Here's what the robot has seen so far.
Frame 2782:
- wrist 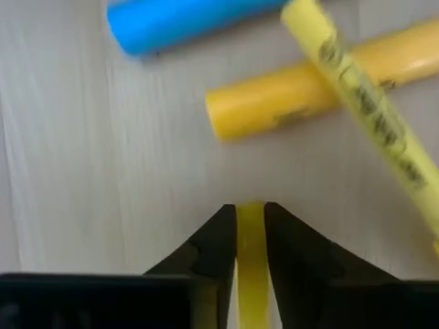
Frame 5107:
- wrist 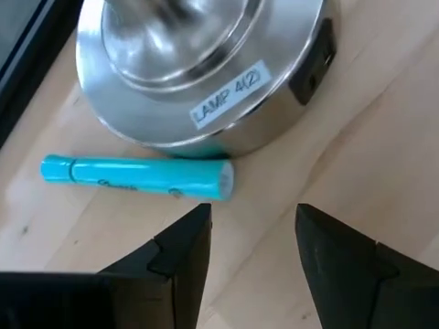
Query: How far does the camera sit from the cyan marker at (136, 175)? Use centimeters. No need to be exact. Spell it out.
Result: Fourteen centimetres
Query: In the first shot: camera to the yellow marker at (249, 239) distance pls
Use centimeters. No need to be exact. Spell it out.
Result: Ten centimetres
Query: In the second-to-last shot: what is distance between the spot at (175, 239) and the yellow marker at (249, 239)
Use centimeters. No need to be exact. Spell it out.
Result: Three centimetres
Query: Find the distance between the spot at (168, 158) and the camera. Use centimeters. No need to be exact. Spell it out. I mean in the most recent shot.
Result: Fifteen centimetres
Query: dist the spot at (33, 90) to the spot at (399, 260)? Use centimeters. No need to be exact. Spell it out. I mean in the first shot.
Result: Fourteen centimetres
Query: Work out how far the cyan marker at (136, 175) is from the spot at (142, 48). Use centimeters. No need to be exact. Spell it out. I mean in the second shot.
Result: Six centimetres
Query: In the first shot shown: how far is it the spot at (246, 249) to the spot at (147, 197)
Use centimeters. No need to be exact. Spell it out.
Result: Four centimetres
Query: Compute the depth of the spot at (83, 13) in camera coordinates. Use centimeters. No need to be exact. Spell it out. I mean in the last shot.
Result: Fourteen centimetres
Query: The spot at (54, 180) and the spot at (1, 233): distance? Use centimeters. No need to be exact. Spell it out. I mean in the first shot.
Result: Three centimetres
